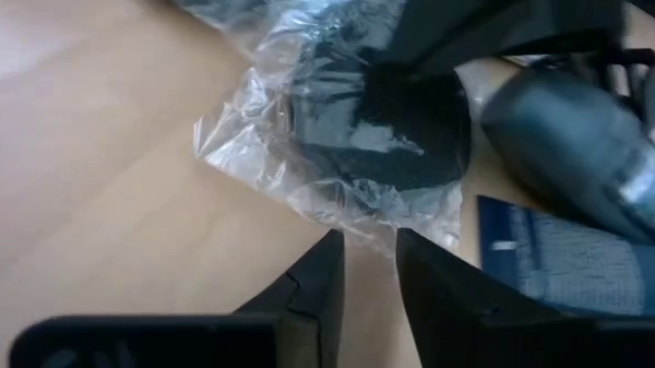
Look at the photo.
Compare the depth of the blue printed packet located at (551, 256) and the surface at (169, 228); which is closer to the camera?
The surface at (169, 228).
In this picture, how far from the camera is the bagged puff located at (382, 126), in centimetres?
~12.7 centimetres.
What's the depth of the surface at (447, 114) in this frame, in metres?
~0.138 metres.
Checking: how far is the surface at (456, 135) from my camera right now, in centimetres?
~13.6 centimetres.
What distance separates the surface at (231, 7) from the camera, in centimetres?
~14.1 centimetres.
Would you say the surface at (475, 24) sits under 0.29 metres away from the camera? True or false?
True.
